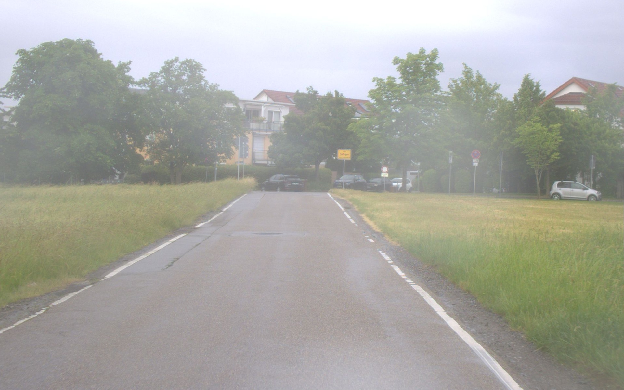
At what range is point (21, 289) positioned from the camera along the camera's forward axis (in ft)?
49.2

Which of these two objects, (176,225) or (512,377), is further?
(176,225)

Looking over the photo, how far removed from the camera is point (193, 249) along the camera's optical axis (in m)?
22.0

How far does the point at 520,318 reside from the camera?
11.8 meters

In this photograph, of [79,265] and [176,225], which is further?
[176,225]

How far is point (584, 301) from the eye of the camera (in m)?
11.5

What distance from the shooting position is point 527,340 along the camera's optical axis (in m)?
10.9

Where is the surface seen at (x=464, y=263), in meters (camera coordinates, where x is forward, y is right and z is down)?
(17.24, 2.40, 1.12)

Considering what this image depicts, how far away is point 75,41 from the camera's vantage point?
253 ft

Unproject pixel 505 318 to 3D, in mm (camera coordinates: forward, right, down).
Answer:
(12501, 2199, 1421)

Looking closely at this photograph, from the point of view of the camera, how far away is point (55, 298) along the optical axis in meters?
14.3

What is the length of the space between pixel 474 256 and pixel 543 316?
6.94 metres

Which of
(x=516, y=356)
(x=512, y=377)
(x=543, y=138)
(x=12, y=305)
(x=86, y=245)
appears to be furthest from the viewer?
(x=543, y=138)

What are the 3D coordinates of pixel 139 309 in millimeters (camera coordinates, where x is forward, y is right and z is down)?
(12428, -1905, 1317)

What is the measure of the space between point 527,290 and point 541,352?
10.1 ft

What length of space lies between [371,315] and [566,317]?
262 cm

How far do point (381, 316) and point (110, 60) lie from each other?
2660 inches

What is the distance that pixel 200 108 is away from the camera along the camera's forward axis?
80.0 metres

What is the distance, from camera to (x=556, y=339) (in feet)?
32.4

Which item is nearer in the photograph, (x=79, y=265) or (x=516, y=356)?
(x=516, y=356)

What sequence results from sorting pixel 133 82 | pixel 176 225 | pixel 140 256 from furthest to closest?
1. pixel 133 82
2. pixel 176 225
3. pixel 140 256

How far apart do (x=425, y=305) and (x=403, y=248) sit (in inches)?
377

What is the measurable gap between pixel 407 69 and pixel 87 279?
60787 millimetres
